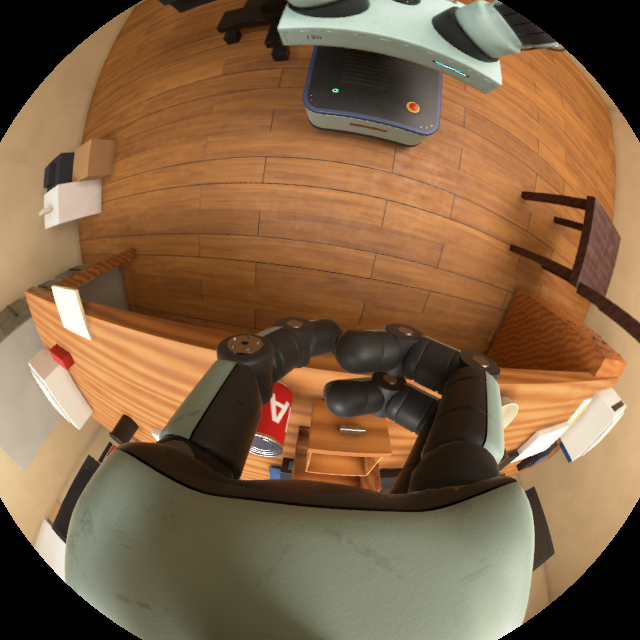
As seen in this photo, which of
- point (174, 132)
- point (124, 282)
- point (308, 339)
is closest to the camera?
point (308, 339)

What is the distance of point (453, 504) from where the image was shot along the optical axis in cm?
2.4

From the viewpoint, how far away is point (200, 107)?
622mm

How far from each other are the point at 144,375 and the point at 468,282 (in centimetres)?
140.3

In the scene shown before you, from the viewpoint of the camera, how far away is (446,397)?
67 mm

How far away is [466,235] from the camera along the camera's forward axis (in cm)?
88.4

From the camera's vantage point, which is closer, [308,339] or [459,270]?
[308,339]

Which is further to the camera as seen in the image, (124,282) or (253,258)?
(124,282)

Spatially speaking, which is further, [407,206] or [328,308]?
[328,308]

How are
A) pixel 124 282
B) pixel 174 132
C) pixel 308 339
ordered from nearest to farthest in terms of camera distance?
pixel 308 339, pixel 174 132, pixel 124 282

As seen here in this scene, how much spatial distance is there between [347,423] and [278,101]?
1222 mm

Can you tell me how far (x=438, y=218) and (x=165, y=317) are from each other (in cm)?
170.9

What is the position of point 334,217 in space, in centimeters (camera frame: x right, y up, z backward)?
(6.5, 45.9, -91.4)

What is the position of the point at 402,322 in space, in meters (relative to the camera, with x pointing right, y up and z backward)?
(0.450, -0.014, -1.145)

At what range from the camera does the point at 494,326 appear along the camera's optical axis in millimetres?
1113

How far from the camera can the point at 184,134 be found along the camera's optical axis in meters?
0.694

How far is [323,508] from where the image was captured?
23 mm

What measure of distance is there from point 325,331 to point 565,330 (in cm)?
125.2

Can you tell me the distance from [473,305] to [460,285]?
0.172 metres

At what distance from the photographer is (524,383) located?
0.340 meters

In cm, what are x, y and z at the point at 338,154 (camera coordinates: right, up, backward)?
(8.0, 72.0, -77.0)

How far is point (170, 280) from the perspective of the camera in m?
1.103

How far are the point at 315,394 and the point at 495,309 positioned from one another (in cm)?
130.7
